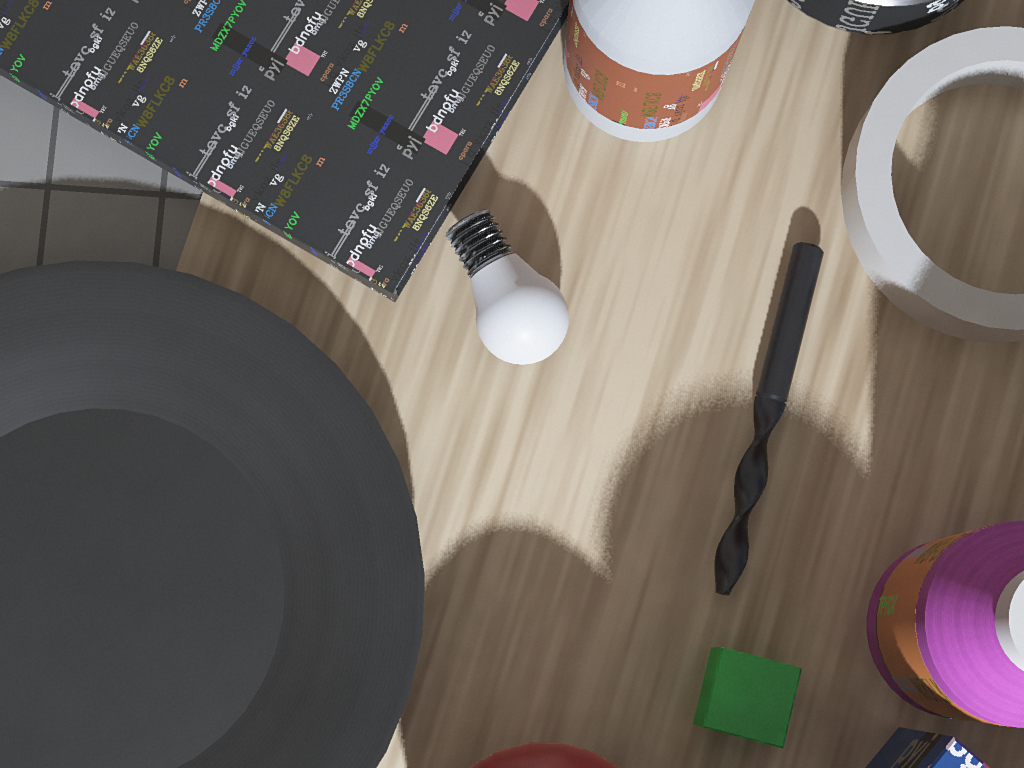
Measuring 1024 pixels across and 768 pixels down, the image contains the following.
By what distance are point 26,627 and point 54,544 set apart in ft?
0.089

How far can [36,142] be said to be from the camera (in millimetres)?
593

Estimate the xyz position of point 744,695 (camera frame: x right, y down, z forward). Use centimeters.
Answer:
(7.0, 9.3, 54.0)

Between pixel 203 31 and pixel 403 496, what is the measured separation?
0.165 meters

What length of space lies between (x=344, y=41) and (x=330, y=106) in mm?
22

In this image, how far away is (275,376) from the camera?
56.6 cm

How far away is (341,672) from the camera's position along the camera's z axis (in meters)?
0.555

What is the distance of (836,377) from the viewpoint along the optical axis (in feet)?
1.911

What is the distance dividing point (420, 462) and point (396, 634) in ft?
0.191

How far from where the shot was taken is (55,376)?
1.878 ft

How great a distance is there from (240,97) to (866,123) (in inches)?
7.87

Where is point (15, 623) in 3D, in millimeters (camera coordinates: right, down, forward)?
(-156, 75, 565)

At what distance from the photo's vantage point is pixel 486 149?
592 mm

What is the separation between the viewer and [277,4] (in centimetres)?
58.4

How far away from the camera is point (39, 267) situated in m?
0.565

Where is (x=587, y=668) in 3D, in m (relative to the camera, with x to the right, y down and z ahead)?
(0.024, 0.090, 0.568)

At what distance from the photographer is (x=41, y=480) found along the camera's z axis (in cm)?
57.2

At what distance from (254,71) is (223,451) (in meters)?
0.123
